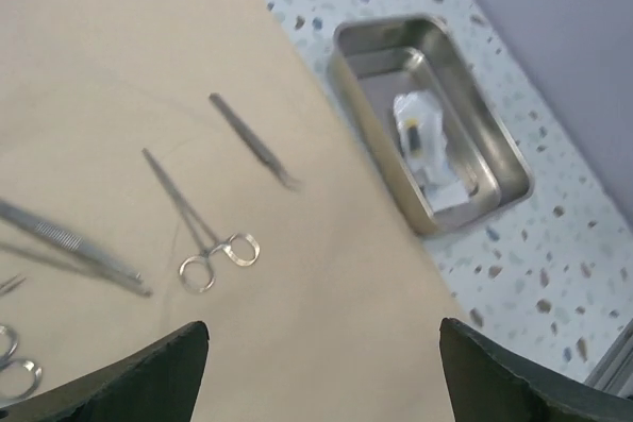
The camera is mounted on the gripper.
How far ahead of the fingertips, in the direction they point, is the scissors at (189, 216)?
16.8 centimetres or so.
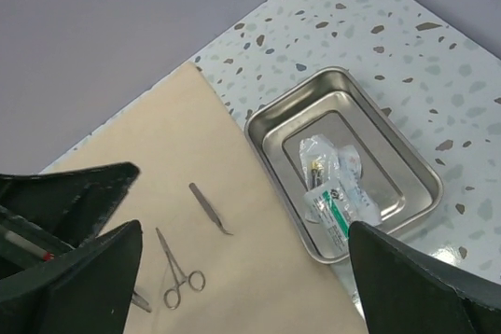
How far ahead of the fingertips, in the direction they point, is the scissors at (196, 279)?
13.7 centimetres or so.
